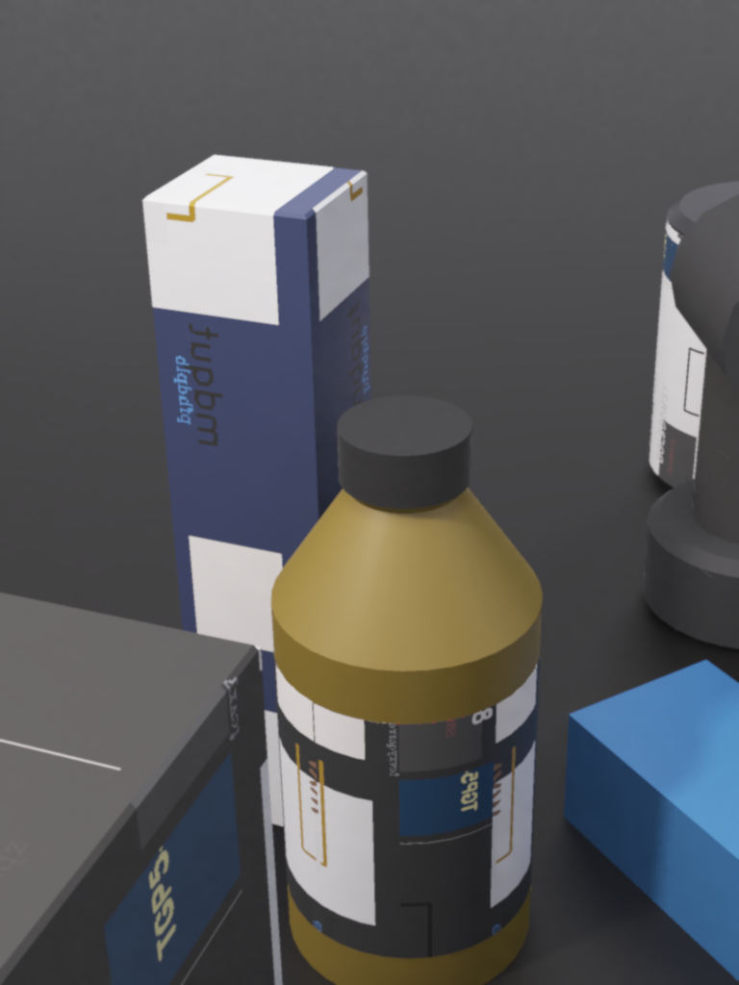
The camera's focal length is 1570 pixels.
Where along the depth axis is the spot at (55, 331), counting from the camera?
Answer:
76.9 centimeters
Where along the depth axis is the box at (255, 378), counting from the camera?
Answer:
37.9 centimeters
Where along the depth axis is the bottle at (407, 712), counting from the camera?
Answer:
34.6 centimeters
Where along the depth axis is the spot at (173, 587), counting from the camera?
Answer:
56.1 centimeters
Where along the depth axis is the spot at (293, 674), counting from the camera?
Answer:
35.8 centimeters
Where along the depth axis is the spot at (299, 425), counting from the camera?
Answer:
38.0 centimeters
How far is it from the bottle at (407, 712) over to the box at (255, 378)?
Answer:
9.0 centimeters
